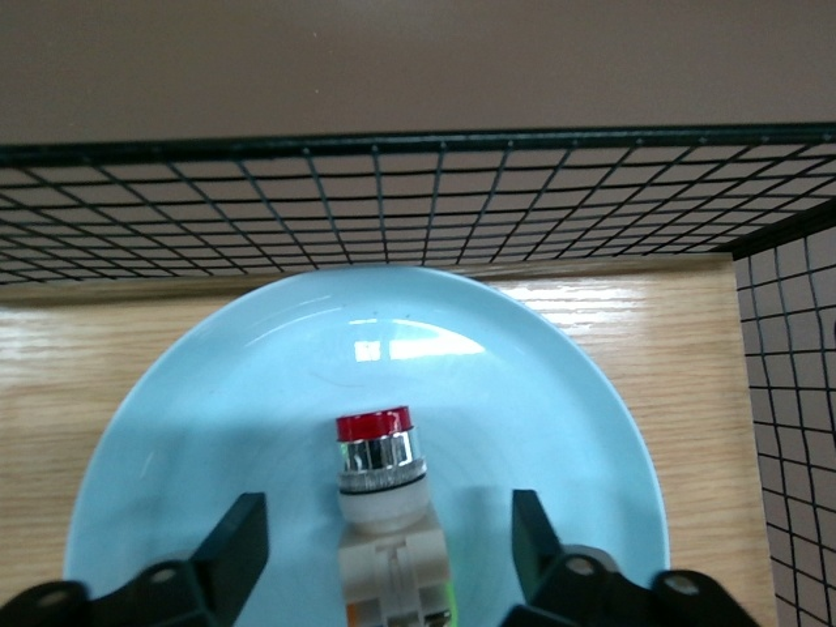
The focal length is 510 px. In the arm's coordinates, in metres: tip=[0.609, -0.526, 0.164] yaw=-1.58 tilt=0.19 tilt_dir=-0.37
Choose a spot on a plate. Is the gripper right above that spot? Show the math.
Plate: at (195, 393)
Where the gripper would land: (390, 510)
Offset right in the picture ≈ -0.065 m
Offset up in the picture ≈ 0.039 m
Picture right, in the arm's axes = (cos(yaw), sin(yaw)) = (cos(-1.58), sin(-1.58)) = (-0.009, -1.000)
Picture up, in the arm's axes = (-sin(yaw), cos(yaw)) = (1.000, -0.009)
Move = offset right × picture right + offset up × picture up = -0.065 × (-0.009, -1.000) + 0.039 × (1.000, -0.009) = (0.040, 0.065) m
Goal = tip + move = (0.609, -0.526) + (0.040, 0.065) = (0.649, -0.461) m
Distance to move = √(0.040² + 0.065²) = 0.076 m
Lined up (within 0.02 m)? 0.076 ≥ 0.02, so no
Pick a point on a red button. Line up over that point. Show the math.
Red button: at (378, 477)
Where the gripper would land: (390, 510)
Offset right in the picture ≈ -0.004 m
Offset up in the picture ≈ 0.014 m
Picture right, in the arm's axes = (cos(yaw), sin(yaw)) = (cos(-1.58), sin(-1.58)) = (-0.009, -1.000)
Picture up, in the arm's axes = (-sin(yaw), cos(yaw)) = (1.000, -0.009)
Move = offset right × picture right + offset up × picture up = -0.004 × (-0.009, -1.000) + 0.014 × (1.000, -0.009) = (0.014, 0.004) m
Goal = tip + move = (0.609, -0.526) + (0.014, 0.004) = (0.623, -0.522) m
Distance to move = √(0.014² + 0.004²) = 0.015 m
Already lined up (within 0.02 m)? 0.015 < 0.02, so yes
